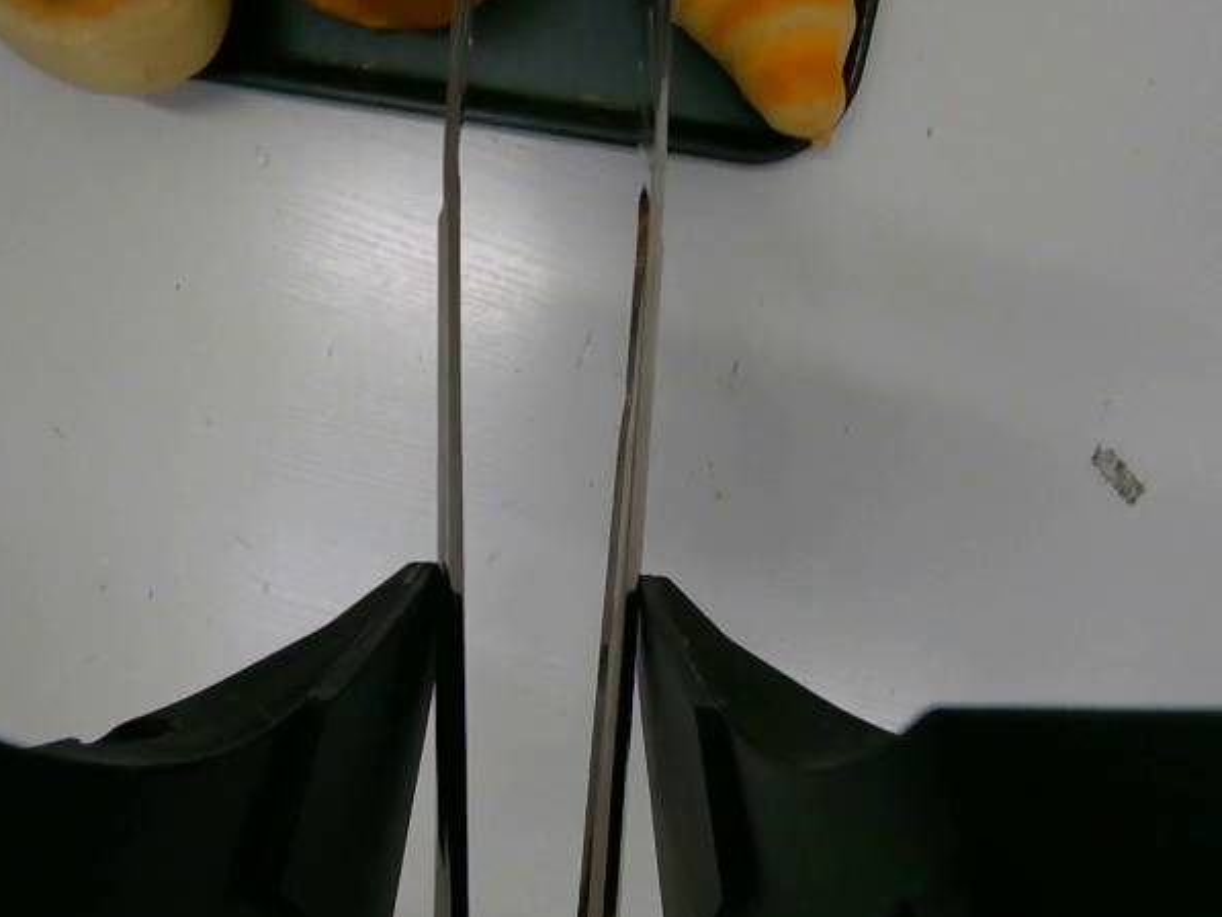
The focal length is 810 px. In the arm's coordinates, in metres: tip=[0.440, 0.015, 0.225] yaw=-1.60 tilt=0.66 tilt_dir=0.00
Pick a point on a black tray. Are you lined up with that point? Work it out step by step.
Black tray: at (555, 58)
Where the gripper would land if lowered vertically: (567, 429)
Error right in the image ≈ -0.005 m
Error up in the image ≈ 0.147 m
Image right, in the arm's axes = (cos(yaw), sin(yaw)) = (cos(-1.60), sin(-1.60)) = (-0.029, -1.000)
Image up, in the arm's axes = (-sin(yaw), cos(yaw)) = (1.000, -0.029)
Move = error right * image right + error up * image up = -0.005 * (-0.029, -1.000) + 0.147 * (1.000, -0.029) = (0.147, 0.001) m
New position = tip + move = (0.440, 0.015) + (0.147, 0.001) = (0.587, 0.016) m
Distance to move = sqrt(0.147^2 + 0.001^2) = 0.147 m
Lined up (within 0.02 m)? 0.147 >= 0.02, so no
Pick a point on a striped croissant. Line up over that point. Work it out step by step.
Striped croissant: at (782, 46)
Where the gripper would land if lowered vertically: (567, 429)
Error right in the image ≈ 0.073 m
Error up in the image ≈ 0.138 m
Image right, in the arm's axes = (cos(yaw), sin(yaw)) = (cos(-1.60), sin(-1.60)) = (-0.029, -1.000)
Image up, in the arm's axes = (-sin(yaw), cos(yaw)) = (1.000, -0.029)
Move = error right * image right + error up * image up = 0.073 * (-0.029, -1.000) + 0.138 * (1.000, -0.029) = (0.136, -0.077) m
New position = tip + move = (0.440, 0.015) + (0.136, -0.077) = (0.576, -0.062) m
Distance to move = sqrt(0.136^2 + (-0.077)^2) = 0.156 m
Lined up before the move (within 0.02 m)? 0.156 >= 0.02, so no
